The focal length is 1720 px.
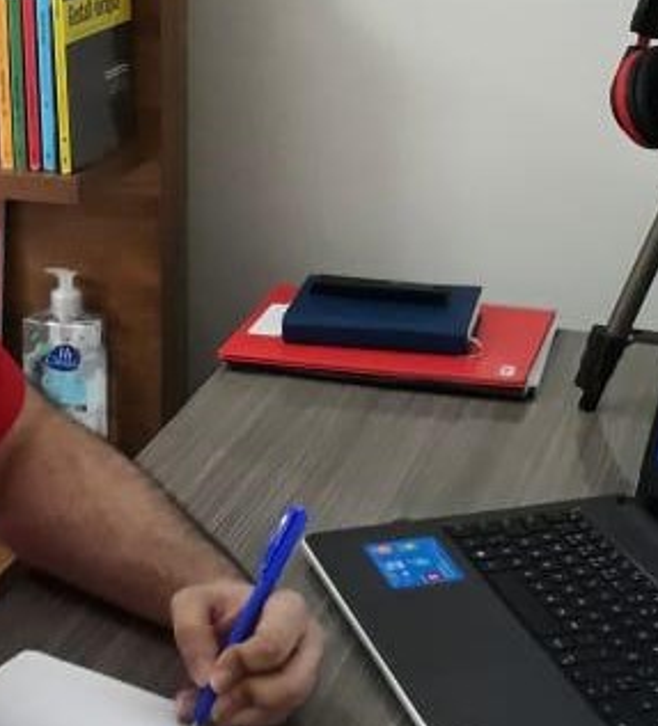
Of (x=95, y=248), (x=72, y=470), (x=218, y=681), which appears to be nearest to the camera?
(x=218, y=681)

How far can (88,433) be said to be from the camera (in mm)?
1413

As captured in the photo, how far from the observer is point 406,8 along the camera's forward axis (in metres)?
1.95

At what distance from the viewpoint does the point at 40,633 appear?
3.99 ft

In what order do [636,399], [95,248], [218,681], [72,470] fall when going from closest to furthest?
1. [218,681]
2. [72,470]
3. [636,399]
4. [95,248]

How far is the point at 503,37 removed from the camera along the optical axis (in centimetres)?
193

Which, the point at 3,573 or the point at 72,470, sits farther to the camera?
the point at 3,573

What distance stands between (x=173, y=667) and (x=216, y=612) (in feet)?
0.16

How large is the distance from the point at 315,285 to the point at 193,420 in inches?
12.0

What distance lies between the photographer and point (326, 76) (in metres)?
2.00

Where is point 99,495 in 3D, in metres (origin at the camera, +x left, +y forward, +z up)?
(0.18, 1.33, -0.10)

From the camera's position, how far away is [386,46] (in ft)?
6.46

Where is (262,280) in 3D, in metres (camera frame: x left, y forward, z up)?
(0.08, 2.10, 0.10)

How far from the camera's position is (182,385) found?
2.10 m

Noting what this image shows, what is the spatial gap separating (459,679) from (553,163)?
963 millimetres

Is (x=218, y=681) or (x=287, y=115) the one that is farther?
(x=287, y=115)

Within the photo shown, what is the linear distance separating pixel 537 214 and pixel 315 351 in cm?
40

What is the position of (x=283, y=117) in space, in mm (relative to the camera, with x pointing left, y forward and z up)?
(54, 2029, 287)

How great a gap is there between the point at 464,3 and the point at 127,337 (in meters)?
0.54

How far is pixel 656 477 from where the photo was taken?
54.7 inches

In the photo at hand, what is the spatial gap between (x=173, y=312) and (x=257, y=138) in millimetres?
229

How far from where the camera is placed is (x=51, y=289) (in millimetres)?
2037

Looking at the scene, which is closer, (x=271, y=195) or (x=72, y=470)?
(x=72, y=470)
